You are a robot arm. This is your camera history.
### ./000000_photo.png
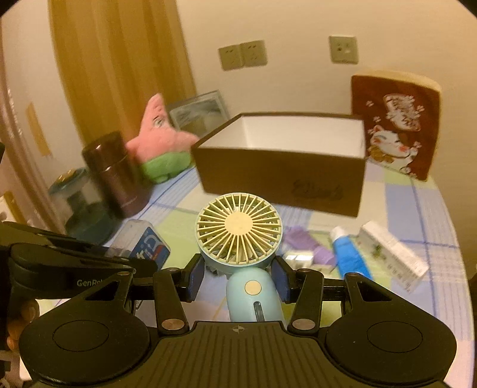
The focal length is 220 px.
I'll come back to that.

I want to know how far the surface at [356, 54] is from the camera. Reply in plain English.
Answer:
480 mm.
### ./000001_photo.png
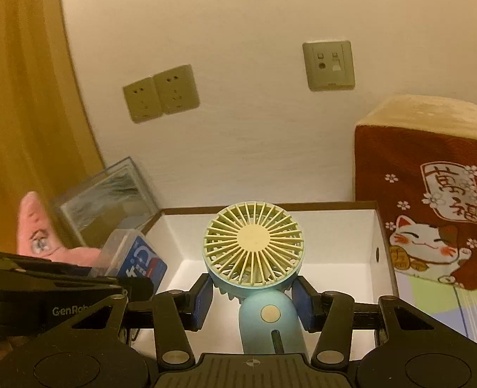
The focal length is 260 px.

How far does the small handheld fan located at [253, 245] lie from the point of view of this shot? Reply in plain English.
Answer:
Looks like 137 mm.
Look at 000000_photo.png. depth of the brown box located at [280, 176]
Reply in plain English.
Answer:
About 387 mm from the camera.
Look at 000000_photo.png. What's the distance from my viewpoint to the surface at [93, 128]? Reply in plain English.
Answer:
454 mm.
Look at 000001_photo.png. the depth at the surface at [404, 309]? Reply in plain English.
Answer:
Maybe 69 mm.
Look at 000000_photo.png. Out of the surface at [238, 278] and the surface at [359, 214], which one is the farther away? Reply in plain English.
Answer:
the surface at [359, 214]
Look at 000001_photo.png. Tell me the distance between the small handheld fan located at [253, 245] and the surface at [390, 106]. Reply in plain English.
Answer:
Close to 318 mm.
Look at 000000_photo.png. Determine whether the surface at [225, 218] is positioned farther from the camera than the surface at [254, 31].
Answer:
no
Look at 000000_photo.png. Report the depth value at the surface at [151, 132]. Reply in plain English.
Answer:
Approximately 545 mm.
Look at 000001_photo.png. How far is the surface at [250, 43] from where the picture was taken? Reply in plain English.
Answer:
The depth is 422 mm.
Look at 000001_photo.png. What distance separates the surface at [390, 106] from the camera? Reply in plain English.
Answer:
It's roughly 320 mm from the lens.
